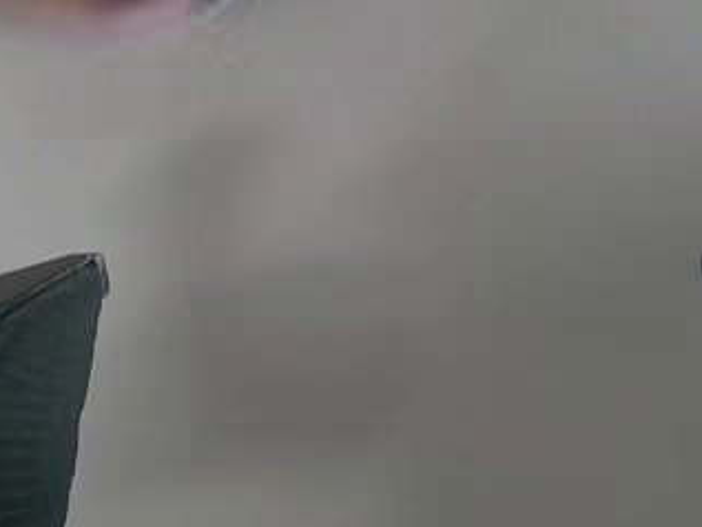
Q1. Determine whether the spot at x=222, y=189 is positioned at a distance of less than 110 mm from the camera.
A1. No

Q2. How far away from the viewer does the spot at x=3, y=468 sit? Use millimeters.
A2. 70

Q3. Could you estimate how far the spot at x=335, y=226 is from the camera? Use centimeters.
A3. 14.0

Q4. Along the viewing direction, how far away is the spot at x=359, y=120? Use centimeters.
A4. 14.7

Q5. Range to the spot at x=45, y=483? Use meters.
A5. 0.078

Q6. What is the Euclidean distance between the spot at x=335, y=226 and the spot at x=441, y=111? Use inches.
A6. 1.1

